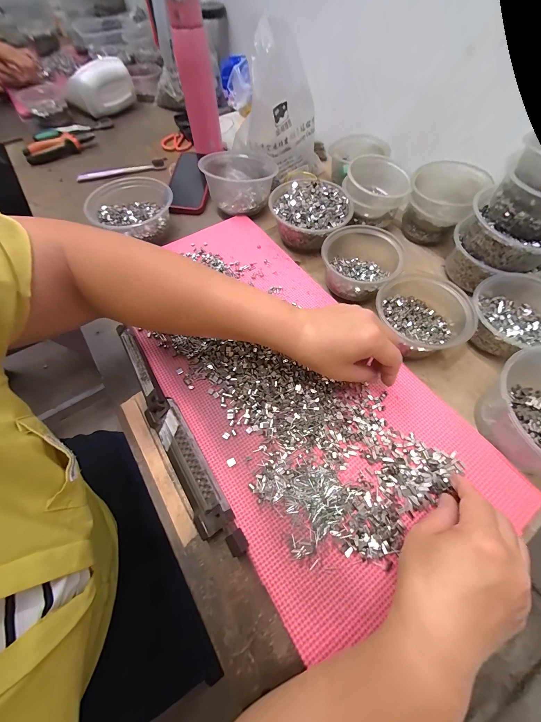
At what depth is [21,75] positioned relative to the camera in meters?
0.71

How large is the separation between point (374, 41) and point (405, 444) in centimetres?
66.8

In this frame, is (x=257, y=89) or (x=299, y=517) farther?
(x=257, y=89)

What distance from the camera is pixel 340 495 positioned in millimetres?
251

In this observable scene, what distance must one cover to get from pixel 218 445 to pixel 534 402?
367mm

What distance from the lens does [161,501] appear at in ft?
0.88

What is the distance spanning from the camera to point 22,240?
7.37 inches

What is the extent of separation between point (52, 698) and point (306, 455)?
242 millimetres

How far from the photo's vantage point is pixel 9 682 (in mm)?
147

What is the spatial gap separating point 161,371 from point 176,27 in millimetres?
563

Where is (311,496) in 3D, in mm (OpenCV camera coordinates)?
(41, 137, 255)

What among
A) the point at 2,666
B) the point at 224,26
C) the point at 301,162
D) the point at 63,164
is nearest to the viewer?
the point at 2,666

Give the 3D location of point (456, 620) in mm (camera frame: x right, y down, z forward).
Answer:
(118, 165, 161)

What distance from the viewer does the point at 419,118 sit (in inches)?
18.93

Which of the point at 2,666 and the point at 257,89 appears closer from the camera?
the point at 2,666

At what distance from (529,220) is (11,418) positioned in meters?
0.58

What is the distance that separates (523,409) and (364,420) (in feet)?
0.62

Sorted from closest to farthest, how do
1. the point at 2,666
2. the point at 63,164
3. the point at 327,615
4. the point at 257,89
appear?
the point at 2,666, the point at 327,615, the point at 257,89, the point at 63,164

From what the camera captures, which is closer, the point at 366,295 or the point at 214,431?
the point at 214,431

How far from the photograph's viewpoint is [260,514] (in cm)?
25.1

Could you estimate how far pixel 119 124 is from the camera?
685 mm

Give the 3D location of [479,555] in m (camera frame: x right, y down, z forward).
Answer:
(0.142, 0.132, 0.172)

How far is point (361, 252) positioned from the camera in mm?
429
